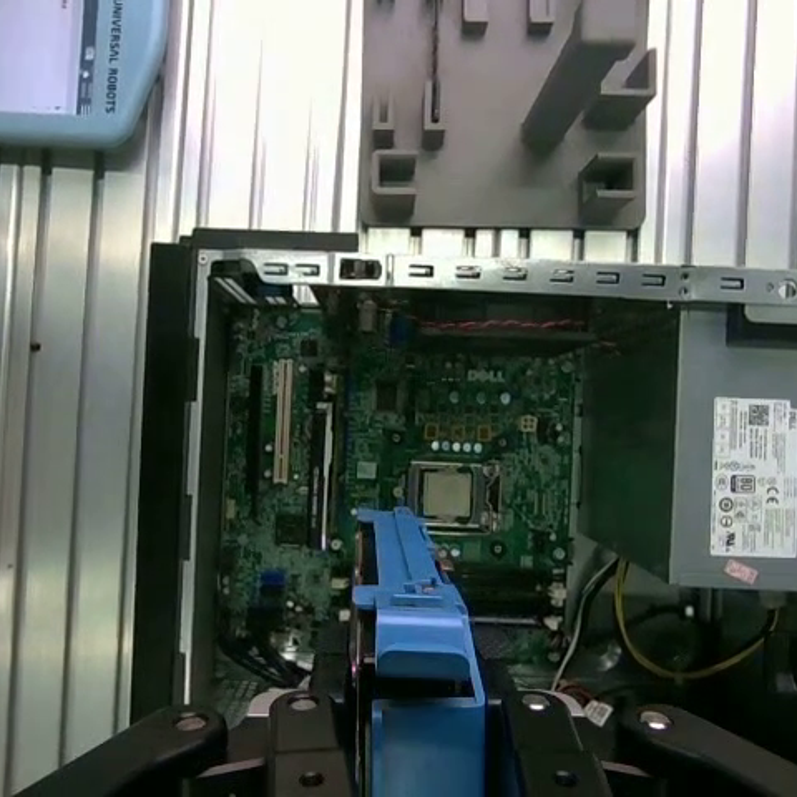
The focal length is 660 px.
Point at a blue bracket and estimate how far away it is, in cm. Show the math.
Pixel: (429, 739)
Opposite edges: (376, 657), (473, 648)
Size in pixels = √((473 - 376)² + (657 - 648)²) = 97 px
True size ≈ 2.0 cm
Depth = focal length · true size / size in pixels = 660 · 2.0 / 97 = 13.6 cm
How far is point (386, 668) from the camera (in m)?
0.13
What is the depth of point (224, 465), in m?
0.46
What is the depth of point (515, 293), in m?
0.31
